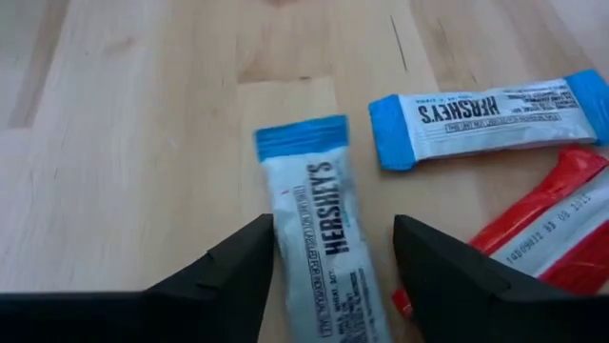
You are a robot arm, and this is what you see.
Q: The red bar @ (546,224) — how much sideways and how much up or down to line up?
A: right by 2.5 inches, up by 0.3 inches
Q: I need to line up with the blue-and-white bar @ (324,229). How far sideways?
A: left by 0.2 inches
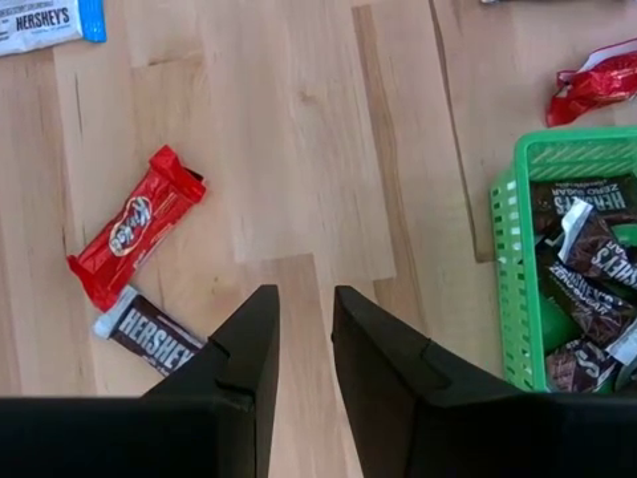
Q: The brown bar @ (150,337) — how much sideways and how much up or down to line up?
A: left by 3.1 inches, down by 3.1 inches
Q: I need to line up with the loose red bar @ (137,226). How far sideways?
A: left by 3.4 inches
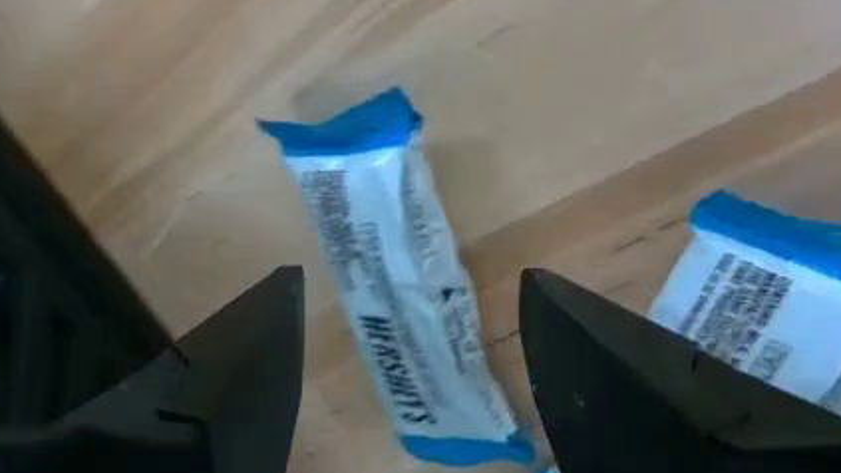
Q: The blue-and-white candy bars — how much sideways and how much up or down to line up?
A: left by 0.0 inches, down by 0.6 inches
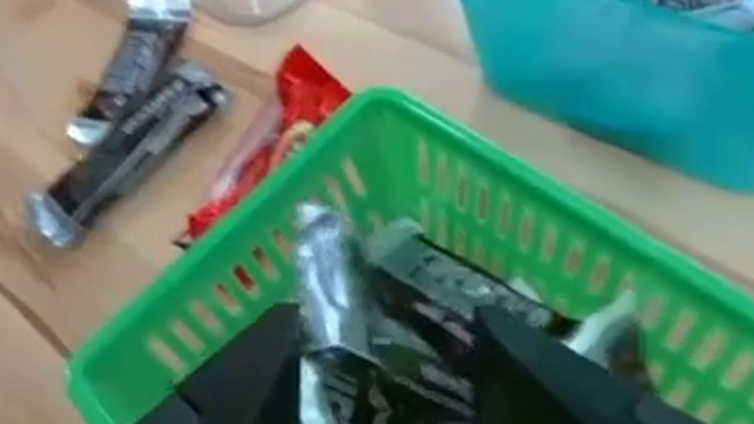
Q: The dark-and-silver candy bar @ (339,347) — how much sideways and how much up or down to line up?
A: left by 0.4 inches, down by 1.2 inches
